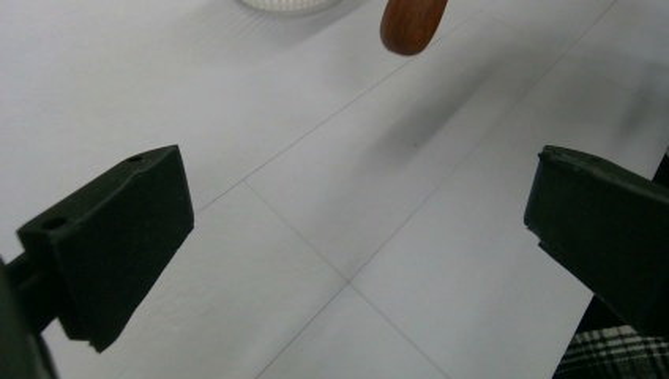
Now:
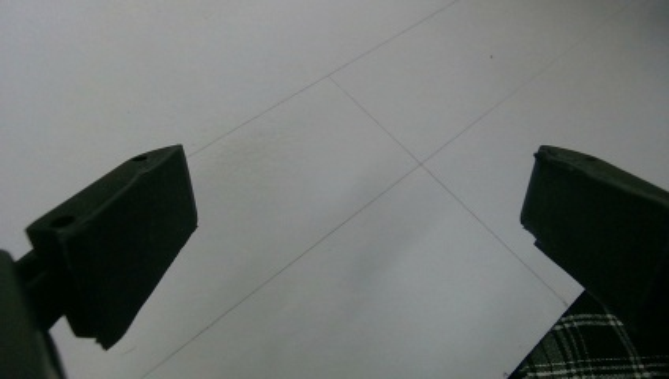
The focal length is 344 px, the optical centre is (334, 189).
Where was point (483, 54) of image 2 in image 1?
[409, 142]
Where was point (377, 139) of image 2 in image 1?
[301, 254]
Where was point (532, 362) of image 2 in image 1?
out of view
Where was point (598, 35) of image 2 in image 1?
[516, 115]
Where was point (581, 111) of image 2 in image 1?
[508, 199]
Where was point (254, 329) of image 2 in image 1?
out of view
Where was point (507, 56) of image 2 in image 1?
[432, 142]
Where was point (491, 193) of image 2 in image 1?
[427, 307]
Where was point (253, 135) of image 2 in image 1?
hidden
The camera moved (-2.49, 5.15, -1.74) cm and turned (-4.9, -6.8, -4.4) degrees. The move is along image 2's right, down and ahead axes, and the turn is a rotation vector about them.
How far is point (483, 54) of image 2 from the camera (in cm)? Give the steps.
Match in image 1: (409, 142)
Lens distortion: small
With the camera's turn undone = (409, 142) rotated by (4.9, 6.8, 4.4) degrees = (459, 117)
Shift in y = 117 - 54 = 63 px
Pixels from centre = 117 - 189 = -72 px
Depth = (focal length * move down - pixels from centre * move ahead) / shift = (344 * 5.15 - (-72) * (-1.74)) / 63 = (1771.6 - 125.28) / 63 = 1646.32 / 63 = 26.1 cm
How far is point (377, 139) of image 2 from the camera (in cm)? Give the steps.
Match in image 1: (301, 254)
Lens distortion: small
With the camera's turn undone = (301, 254) rotated by (4.9, 6.8, 4.4) degrees = (338, 223)
Shift in y = 223 - 139 = 84 px
Pixels from centre = 223 - 189 = 34 px
Depth = (focal length * move down - pixels from centre * move ahead) / shift = (344 * 5.15 - 34 * (-1.74)) / 84 = (1771.6 - (-59.16)) / 84 = 1830.76 / 84 = 21.8 cm
